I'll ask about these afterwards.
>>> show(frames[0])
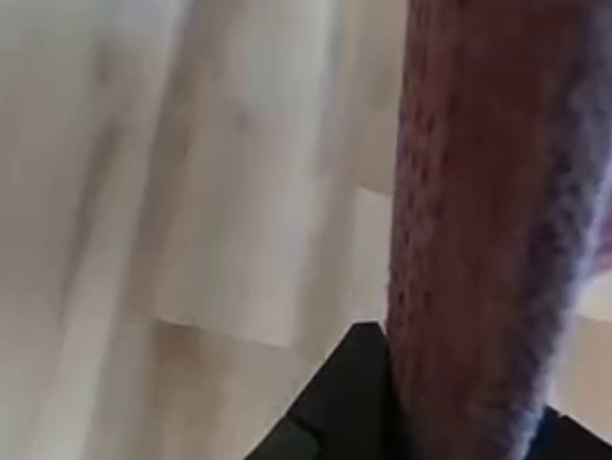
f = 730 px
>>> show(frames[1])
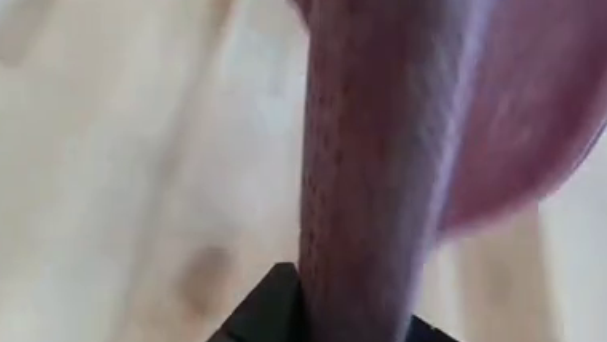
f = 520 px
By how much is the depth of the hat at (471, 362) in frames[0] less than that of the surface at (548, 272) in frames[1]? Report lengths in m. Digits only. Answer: 0.180
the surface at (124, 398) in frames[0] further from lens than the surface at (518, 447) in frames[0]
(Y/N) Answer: Y
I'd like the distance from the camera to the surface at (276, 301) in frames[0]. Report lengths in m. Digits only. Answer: 0.186
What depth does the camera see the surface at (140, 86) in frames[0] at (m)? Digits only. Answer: 0.187
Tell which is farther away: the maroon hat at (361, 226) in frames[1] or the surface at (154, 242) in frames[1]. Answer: surface at (154, 242) in frames[1]
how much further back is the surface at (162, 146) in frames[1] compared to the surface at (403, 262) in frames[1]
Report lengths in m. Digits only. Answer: 0.178
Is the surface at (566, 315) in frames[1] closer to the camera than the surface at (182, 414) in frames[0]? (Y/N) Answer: N
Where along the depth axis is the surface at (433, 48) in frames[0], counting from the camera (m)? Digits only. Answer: 0.060
